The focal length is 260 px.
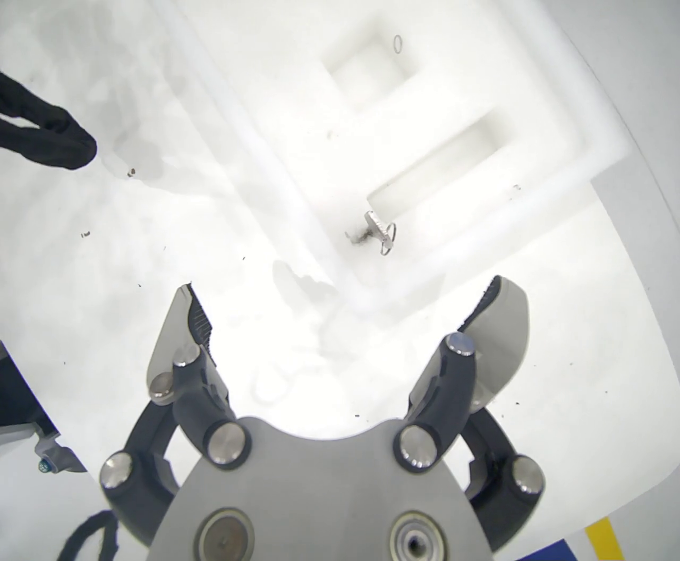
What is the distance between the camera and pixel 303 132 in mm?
171

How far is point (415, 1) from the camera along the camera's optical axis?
15.1cm

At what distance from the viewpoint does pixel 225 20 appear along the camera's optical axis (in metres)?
0.165

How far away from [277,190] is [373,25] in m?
0.130

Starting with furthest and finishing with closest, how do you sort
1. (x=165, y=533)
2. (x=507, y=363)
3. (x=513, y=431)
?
(x=513, y=431) → (x=507, y=363) → (x=165, y=533)

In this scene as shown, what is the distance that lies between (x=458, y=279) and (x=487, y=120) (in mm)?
116

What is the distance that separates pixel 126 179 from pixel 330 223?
0.662 ft

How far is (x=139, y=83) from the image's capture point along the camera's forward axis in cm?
21.1

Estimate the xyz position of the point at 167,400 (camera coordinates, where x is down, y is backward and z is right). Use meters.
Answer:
(0.042, -0.080, -0.054)

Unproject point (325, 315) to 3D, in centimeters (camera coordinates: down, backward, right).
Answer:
(3.9, -22.3, -0.6)

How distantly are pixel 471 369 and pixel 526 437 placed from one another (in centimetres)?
23.2

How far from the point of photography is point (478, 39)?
0.149 metres

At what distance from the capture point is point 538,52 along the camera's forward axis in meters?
0.144

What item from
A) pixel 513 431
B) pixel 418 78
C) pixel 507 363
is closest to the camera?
pixel 507 363

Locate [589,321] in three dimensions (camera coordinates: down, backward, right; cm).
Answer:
(4.2, -19.5, 21.8)

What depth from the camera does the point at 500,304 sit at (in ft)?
0.278

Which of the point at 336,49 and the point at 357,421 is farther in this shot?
the point at 357,421

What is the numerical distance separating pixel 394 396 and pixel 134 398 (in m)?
0.276

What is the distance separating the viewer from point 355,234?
0.584 feet

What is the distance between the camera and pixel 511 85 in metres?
0.152

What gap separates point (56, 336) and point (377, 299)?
0.357 m

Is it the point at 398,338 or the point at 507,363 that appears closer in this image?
the point at 507,363

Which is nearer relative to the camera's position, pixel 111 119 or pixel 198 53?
pixel 198 53
